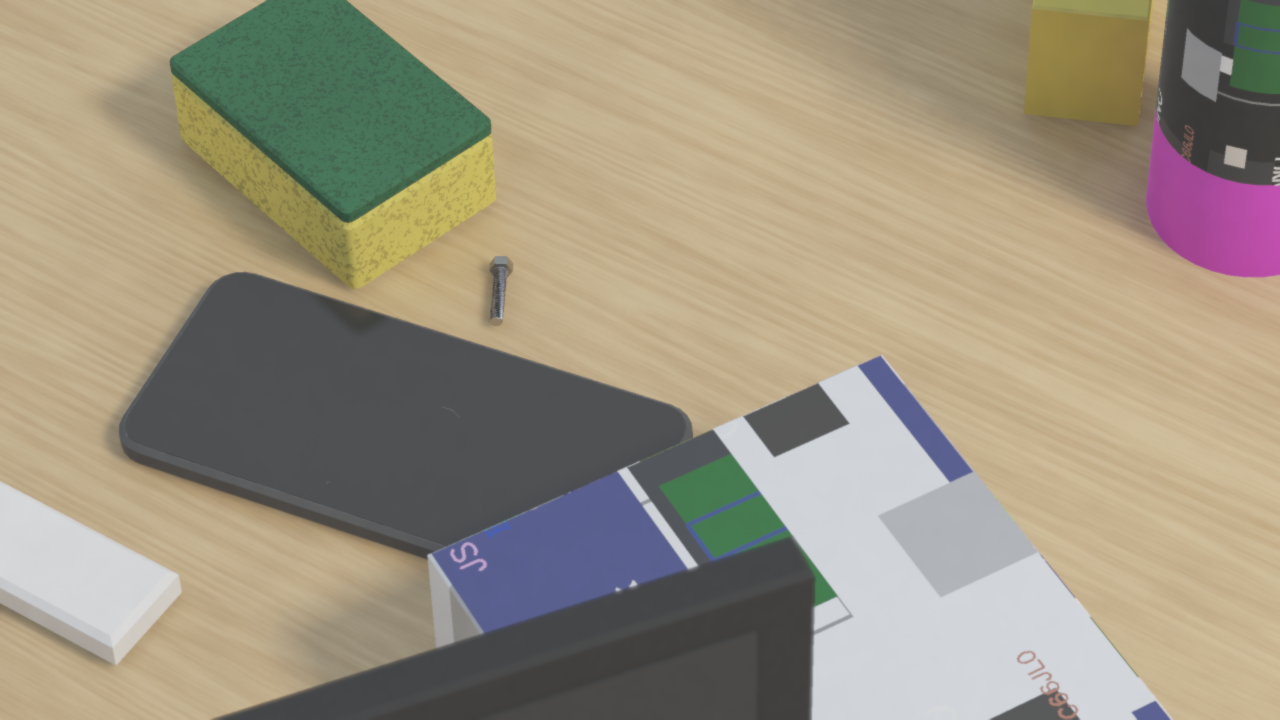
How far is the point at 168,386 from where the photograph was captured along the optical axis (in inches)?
46.08

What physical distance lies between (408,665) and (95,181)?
0.70m

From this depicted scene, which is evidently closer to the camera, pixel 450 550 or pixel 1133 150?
pixel 450 550

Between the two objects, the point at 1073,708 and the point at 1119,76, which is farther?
the point at 1119,76

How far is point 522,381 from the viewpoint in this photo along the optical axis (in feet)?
3.84

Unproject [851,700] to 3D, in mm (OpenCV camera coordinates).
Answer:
(54, 87, 1027)

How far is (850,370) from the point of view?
43.31 inches

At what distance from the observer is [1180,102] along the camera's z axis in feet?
3.83

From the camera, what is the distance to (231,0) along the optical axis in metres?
1.29

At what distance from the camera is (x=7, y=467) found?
116.2 cm

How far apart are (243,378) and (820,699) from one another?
231 mm

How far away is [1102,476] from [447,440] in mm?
188

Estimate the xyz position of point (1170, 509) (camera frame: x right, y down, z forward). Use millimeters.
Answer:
(150, 42, 1144)

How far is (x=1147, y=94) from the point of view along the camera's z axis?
1.25 m

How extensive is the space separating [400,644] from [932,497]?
15.7 cm

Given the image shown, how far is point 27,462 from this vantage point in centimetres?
116.3

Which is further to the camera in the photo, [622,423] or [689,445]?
[622,423]

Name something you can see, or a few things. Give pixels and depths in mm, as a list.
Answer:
- bolt [499, 287]: 1198 mm
